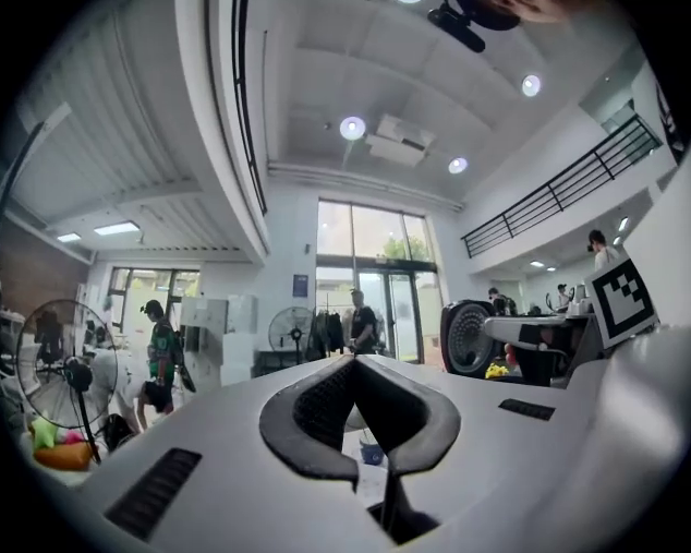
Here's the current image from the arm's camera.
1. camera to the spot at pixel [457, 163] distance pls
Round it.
About 325 centimetres.
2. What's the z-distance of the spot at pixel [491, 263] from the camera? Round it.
About 362 centimetres.
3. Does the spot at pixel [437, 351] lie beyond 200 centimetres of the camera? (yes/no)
Yes.
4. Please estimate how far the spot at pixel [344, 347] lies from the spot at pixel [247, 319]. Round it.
About 175 centimetres.
